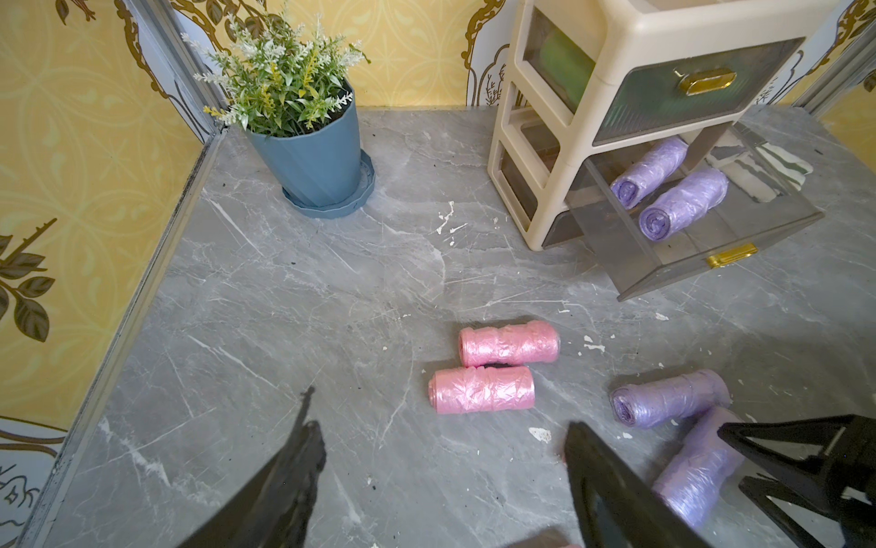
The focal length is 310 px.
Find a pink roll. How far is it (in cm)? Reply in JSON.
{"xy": [515, 345], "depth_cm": 31.4}
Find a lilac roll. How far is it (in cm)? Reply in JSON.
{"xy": [685, 202], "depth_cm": 30.2}
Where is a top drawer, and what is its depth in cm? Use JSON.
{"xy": [689, 90], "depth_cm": 24.9}
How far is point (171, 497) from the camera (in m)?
0.27
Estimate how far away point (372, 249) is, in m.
0.41
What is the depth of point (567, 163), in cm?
29.1
